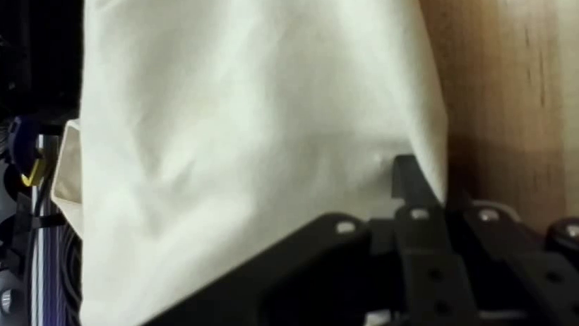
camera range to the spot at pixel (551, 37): 14.6 cm
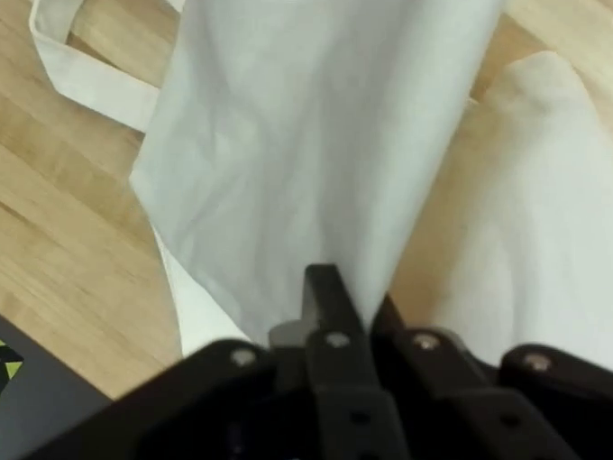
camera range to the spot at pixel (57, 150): 36.1 cm
